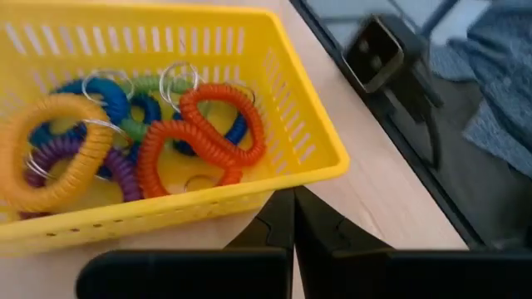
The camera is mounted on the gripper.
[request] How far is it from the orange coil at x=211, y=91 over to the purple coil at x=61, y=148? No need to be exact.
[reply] 77 millimetres.
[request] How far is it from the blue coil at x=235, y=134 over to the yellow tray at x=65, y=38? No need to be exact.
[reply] 102 millimetres.
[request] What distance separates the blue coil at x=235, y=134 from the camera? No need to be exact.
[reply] 165 millimetres.
